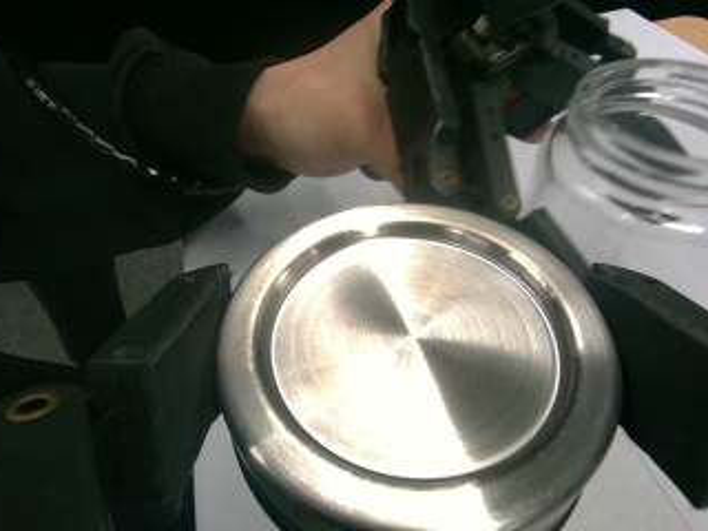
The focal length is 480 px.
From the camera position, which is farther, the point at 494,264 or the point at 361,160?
the point at 361,160

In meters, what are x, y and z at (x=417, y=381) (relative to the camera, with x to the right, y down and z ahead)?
(0.010, 0.018, 0.075)

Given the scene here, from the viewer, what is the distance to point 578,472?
6.6cm

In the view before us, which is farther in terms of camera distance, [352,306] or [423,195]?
[423,195]

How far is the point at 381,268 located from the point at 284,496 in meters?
0.040

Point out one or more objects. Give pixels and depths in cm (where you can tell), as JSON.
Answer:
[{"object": "jar", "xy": [680, 151]}, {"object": "round brushed-steel lid", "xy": [417, 359], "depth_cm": 7.7}]

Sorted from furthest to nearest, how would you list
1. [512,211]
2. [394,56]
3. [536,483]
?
[394,56]
[512,211]
[536,483]

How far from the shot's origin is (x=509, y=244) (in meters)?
0.088

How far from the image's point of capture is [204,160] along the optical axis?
242mm

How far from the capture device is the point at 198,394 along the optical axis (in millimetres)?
75

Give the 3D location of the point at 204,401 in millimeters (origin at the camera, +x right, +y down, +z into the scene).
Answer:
(-24, 22, 77)

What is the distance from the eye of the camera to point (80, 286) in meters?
0.460

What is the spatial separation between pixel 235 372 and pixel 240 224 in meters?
0.276

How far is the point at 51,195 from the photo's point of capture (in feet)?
0.871

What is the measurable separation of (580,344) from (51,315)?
53.2cm

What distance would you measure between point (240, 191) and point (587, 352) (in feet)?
0.809

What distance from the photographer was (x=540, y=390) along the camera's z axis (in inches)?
2.86

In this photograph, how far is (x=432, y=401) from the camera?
2.86 inches
